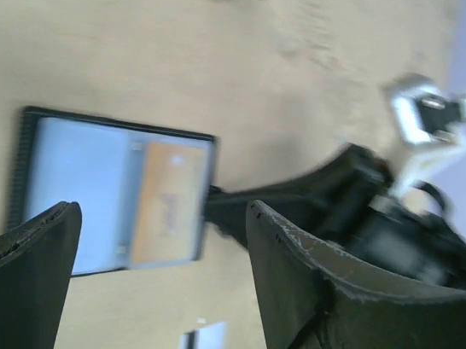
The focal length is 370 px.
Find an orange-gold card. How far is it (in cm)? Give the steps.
Location: (174, 165)
Opposite edges: (162, 261), (178, 145)
Span in pixels = sqrt((178 - 162)^2 + (261 - 145)^2) = 117 px
Actual span: about 8.9 cm
Distance from the camera = focal length * actual span / span in pixels = 370 * 8.9 / 117 = 28.1 cm
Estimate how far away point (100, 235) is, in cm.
24.2
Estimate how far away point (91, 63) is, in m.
0.23
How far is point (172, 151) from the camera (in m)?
0.27
